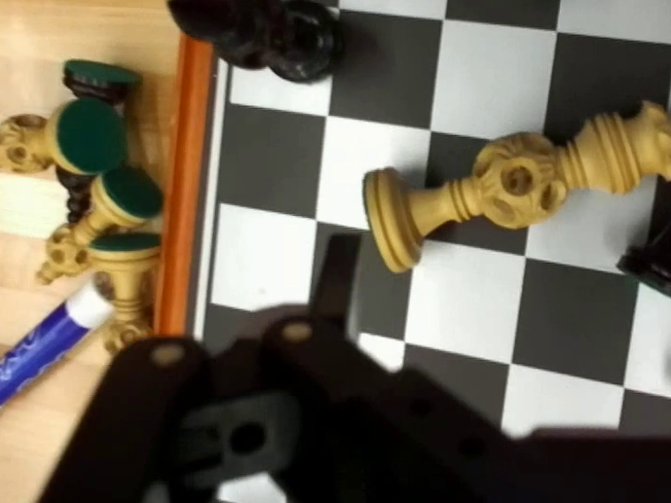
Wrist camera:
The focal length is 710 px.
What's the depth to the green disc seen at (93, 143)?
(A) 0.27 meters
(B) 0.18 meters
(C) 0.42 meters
(A) 0.27 meters
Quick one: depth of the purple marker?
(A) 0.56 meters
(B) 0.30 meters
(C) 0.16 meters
(B) 0.30 meters
